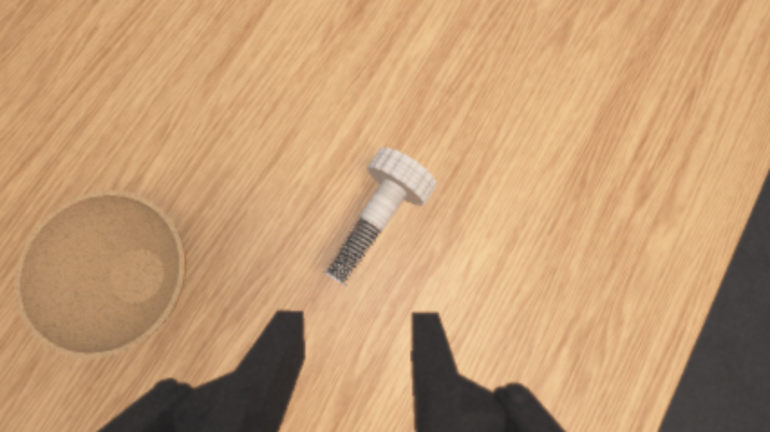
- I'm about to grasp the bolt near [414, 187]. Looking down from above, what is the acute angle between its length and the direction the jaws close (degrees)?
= 58
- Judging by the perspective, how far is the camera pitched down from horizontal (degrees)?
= 79
